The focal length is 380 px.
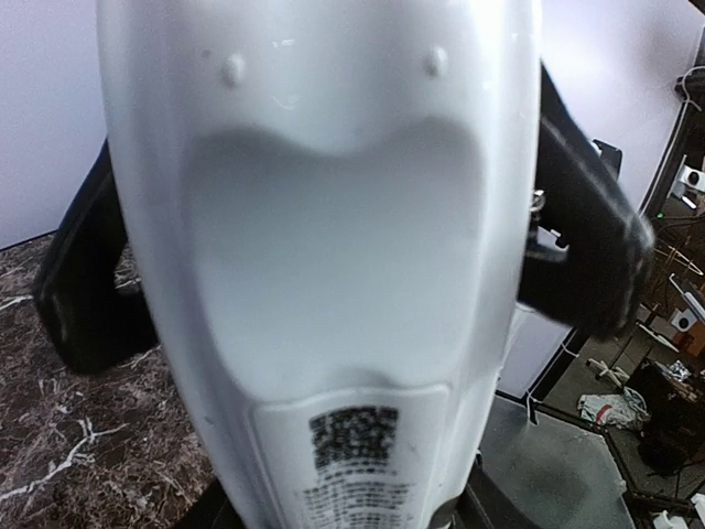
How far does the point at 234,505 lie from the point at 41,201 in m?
0.750

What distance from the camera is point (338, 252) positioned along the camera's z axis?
0.047 meters

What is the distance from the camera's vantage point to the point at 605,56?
0.484 m

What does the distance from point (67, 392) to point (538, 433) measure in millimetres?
771

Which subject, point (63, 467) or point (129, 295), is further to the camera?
point (63, 467)

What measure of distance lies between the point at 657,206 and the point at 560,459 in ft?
1.642

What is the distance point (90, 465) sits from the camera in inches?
10.82

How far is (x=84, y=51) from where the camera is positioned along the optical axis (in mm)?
485

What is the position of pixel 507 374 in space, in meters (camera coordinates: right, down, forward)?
(0.339, 0.224, 0.711)

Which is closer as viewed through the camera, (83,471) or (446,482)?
(446,482)

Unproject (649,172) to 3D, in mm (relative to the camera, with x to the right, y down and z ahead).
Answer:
(562, -171, 521)

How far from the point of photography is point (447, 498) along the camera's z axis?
0.217 ft

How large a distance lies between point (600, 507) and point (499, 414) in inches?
10.83

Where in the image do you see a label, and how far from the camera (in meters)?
[353, 441], 0.055 meters

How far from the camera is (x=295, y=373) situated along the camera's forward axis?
0.051m

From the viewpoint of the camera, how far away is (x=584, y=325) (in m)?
0.051

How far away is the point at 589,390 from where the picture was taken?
2748 millimetres
